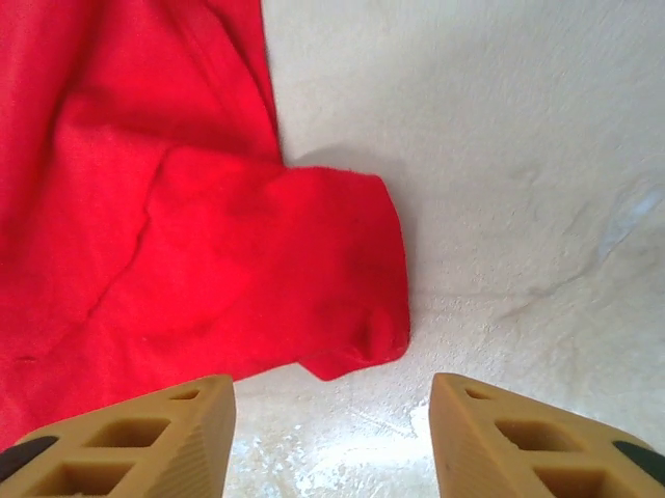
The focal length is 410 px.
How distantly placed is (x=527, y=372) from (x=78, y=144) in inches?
9.02

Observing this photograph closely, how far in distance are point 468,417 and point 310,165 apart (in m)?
0.121

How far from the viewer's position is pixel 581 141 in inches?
4.92

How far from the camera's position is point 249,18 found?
175mm

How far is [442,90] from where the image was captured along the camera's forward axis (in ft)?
0.470

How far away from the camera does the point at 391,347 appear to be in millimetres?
153

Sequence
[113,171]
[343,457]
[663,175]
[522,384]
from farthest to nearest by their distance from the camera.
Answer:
[113,171] > [343,457] > [522,384] > [663,175]

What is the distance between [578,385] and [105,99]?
242mm

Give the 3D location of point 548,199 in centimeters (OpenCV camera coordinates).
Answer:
(7.0, -1.5, 13.0)

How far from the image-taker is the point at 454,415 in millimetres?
78

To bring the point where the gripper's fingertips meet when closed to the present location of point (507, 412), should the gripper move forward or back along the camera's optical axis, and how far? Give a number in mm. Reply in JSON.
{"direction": "back", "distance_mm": 21}

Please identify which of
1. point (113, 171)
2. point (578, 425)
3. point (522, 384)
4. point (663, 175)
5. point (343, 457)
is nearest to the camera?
point (578, 425)

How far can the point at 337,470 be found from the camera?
0.171 metres

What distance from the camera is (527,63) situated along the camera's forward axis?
0.131 meters

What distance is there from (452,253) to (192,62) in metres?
0.143

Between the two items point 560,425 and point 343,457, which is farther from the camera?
point 343,457

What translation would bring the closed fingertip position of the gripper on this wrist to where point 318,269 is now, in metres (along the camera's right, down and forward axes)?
(-0.005, -0.025, 0.065)

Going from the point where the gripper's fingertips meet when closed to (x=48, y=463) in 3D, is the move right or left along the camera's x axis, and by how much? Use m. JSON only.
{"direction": "left", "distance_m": 0.041}

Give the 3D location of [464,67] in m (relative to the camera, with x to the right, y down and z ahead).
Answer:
(0.046, -0.061, 0.139)

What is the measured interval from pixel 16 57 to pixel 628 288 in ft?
0.908

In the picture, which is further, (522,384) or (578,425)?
(522,384)

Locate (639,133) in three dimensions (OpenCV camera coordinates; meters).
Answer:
(0.090, -0.033, 0.118)

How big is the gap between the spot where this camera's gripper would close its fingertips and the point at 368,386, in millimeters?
73

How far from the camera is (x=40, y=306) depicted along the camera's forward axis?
0.797ft

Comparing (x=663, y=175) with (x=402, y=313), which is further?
(x=402, y=313)

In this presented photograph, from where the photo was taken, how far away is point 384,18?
15.1cm

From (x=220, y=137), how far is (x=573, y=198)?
14.1 cm
